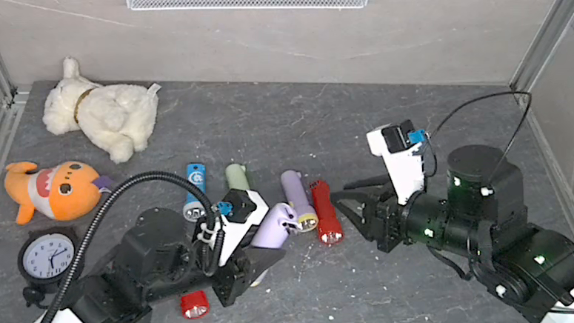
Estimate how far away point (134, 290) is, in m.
0.583
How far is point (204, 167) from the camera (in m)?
1.070
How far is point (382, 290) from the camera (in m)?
0.929
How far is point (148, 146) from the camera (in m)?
1.129
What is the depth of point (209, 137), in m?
1.140
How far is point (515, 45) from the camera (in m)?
1.180
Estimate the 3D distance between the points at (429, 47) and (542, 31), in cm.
23.1
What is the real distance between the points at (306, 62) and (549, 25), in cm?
50.5
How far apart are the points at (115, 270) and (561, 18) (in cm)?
100.8
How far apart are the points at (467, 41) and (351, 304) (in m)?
0.639
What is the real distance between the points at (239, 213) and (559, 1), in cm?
86.8
